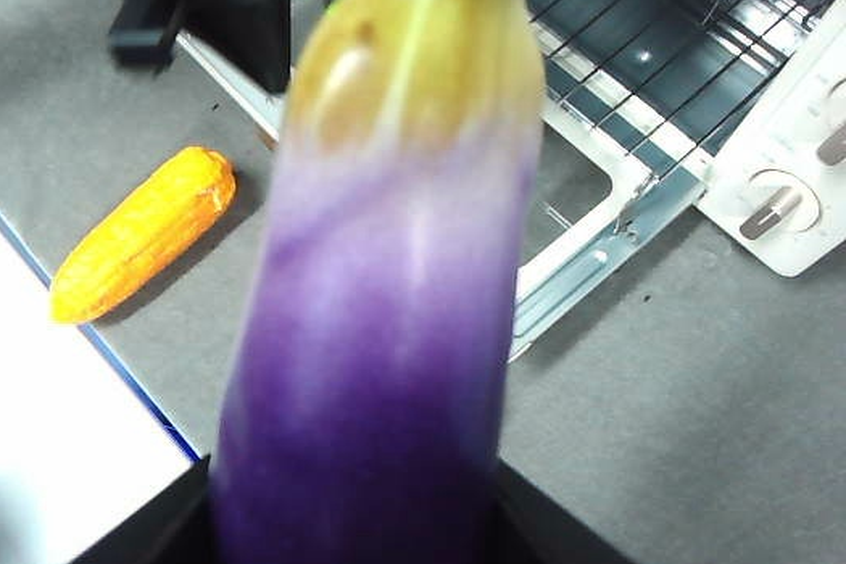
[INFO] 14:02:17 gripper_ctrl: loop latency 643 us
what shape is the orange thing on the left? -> It's long and roughly cylindrical, with rounded ends and a slight taper.
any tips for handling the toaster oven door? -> Move it gently, avoid the glass
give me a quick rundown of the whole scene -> A large purple and yellow-green item fills the middle of the view, close to the camera and blurry. Behind it is a grey surface with an orange, elongated item on the left and a white toaster oven with its door open at the upper right. A white area with a blue edge shows at the lower left.
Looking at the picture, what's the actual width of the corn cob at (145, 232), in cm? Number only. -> 4.5
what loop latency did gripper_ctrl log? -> It logged a loop latency of 643 us.
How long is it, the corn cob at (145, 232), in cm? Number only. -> 13.9
